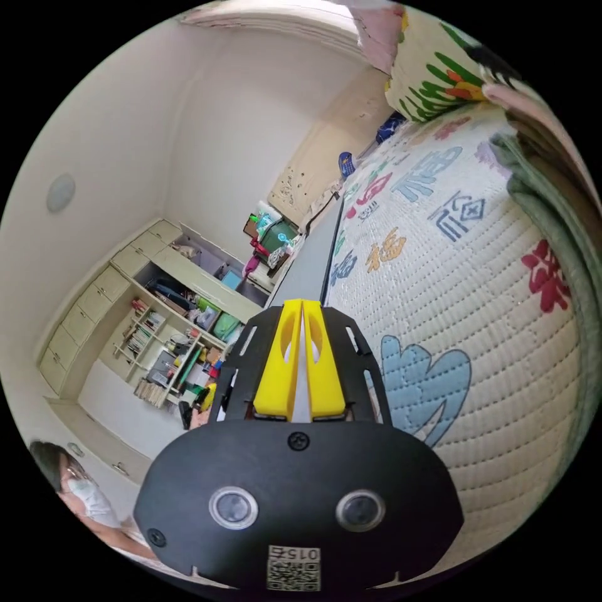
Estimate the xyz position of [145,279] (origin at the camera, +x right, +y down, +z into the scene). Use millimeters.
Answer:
(-2723, -511, 2418)

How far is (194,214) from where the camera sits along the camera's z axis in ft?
8.766

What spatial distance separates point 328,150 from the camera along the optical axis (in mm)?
1607

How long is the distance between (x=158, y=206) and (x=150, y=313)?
7.080 ft

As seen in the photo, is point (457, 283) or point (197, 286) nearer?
point (457, 283)

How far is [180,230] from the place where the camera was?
116.16 inches

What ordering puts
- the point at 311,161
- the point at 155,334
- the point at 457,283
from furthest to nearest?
the point at 155,334
the point at 311,161
the point at 457,283

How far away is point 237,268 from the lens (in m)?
3.303

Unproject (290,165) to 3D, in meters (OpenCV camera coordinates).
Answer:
(-0.119, -1.858, 1.876)

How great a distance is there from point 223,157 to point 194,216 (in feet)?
4.106

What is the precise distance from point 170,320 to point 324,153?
3402 millimetres

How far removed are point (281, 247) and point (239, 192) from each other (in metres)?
1.239

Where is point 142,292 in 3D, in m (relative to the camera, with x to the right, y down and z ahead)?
(-2.599, -0.260, 2.250)

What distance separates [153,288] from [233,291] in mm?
1481

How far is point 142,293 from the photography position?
2.267m

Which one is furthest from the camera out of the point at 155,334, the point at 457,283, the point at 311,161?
the point at 155,334

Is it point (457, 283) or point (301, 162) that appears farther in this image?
point (301, 162)

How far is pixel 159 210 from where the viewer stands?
262.8 cm

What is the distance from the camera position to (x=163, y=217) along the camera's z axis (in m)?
2.791

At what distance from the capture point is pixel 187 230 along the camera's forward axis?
2902 millimetres

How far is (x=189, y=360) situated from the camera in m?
2.377

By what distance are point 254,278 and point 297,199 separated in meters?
1.338
